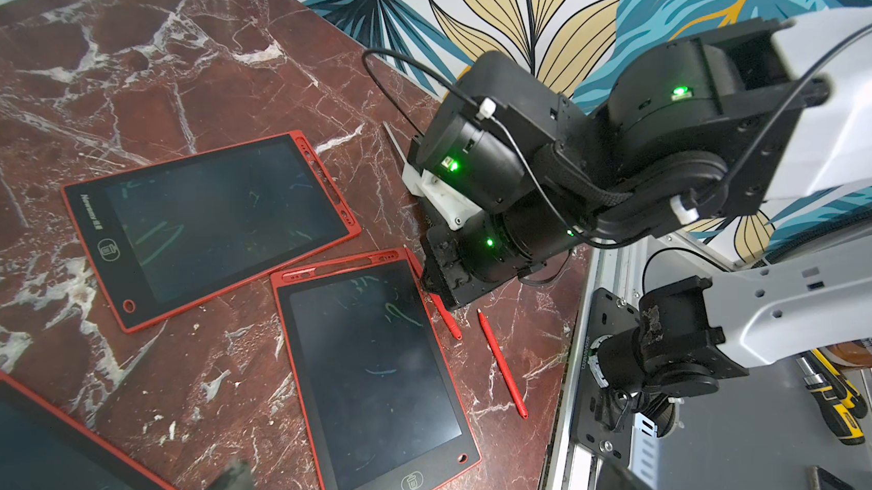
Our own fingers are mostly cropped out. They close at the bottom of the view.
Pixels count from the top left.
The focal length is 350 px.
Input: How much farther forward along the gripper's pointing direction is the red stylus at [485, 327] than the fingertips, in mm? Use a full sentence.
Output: The approach depth from the fingertips to the red stylus at [485, 327] is about 265 mm.
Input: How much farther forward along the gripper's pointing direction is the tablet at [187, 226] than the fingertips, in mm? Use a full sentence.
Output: The approach depth from the fingertips to the tablet at [187, 226] is about 249 mm.
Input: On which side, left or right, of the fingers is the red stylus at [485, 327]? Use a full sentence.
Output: To line up with the red stylus at [485, 327], the gripper must shift right.
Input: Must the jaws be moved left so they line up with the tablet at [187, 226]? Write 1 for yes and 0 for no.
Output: 1
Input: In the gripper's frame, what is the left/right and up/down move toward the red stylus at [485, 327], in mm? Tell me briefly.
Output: You'd move 70 mm to the right and 137 mm down.
